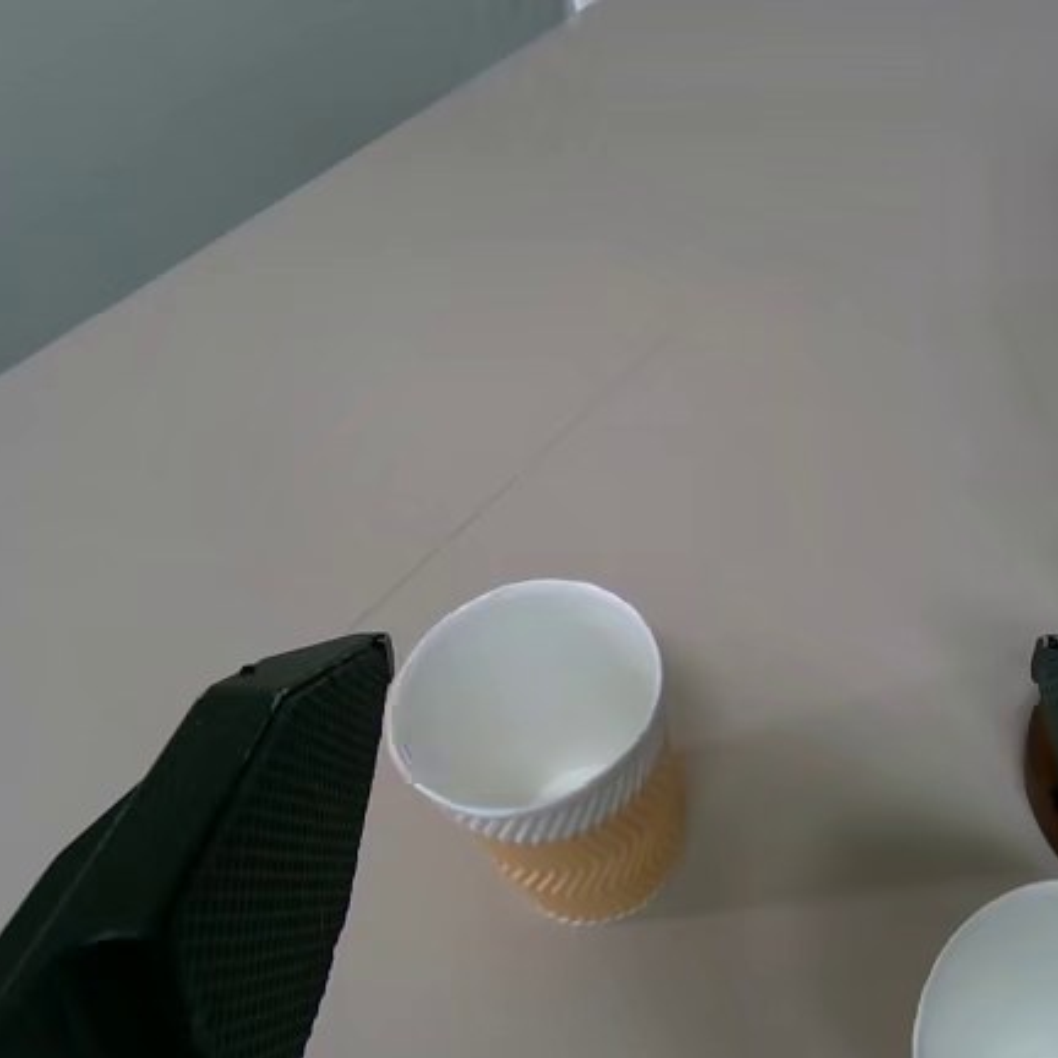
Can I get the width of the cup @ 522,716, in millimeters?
I'd estimate 64 millimeters.
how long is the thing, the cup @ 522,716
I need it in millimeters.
Approximately 98 millimeters.
